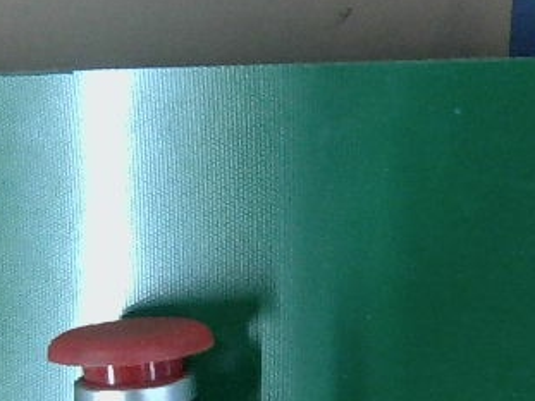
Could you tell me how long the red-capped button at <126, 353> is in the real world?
around 1.4 in
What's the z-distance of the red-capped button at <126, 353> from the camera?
around 7.0 in
